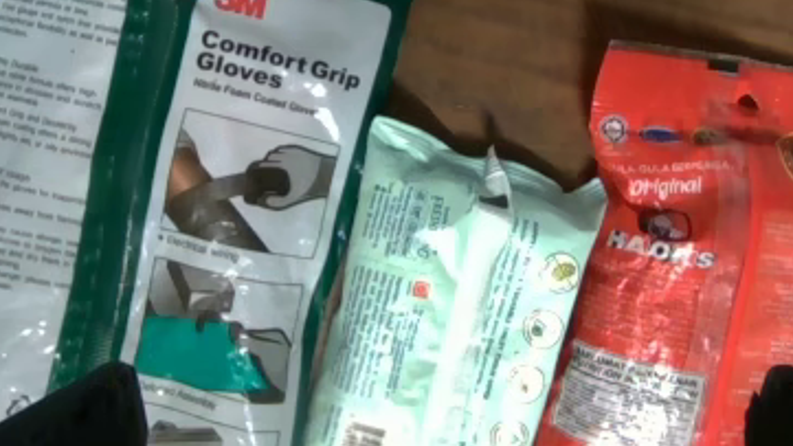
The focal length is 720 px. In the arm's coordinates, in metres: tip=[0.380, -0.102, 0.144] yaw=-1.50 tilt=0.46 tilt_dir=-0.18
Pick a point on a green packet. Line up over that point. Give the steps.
Green packet: at (473, 236)
Going straight down, the gripper lands at: (388, 255)
Error right in the picture ≈ 0.027 m
Error up in the picture ≈ 0.006 m
Picture right, in the arm's axes = (cos(yaw), sin(yaw)) = (cos(-1.50), sin(-1.50)) = (0.071, -0.997)
Picture up, in the arm's axes = (-sin(yaw), cos(yaw)) = (0.997, 0.071)
Move = error right × picture right + error up × picture up = 0.027 × (0.071, -0.997) + 0.006 × (0.997, 0.071) = (0.008, -0.026) m
Goal = tip + move = (0.380, -0.102) + (0.008, -0.026) = (0.388, -0.128) m
Distance to move = √(0.008² + (-0.026)²) = 0.027 m
Lined up before the move (within 0.02 m)? 0.027 ≥ 0.02, so no
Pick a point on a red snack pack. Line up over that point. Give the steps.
Red snack pack: at (741, 143)
Going straight down, the gripper lands at: (388, 255)
Error right in the picture ≈ 0.114 m
Error up in the picture ≈ 0.035 m
Picture right, in the arm's axes = (cos(yaw), sin(yaw)) = (cos(-1.50), sin(-1.50)) = (0.071, -0.997)
Picture up, in the arm's axes = (-sin(yaw), cos(yaw)) = (0.997, 0.071)
Move = error right × picture right + error up × picture up = 0.114 × (0.071, -0.997) + 0.035 × (0.997, 0.071) = (0.043, -0.111) m
Goal = tip + move = (0.380, -0.102) + (0.043, -0.111) = (0.423, -0.213) m
Distance to move = √(0.043² + (-0.111)²) = 0.119 m
Lined up before the move (within 0.02 m)? 0.119 ≥ 0.02, so no
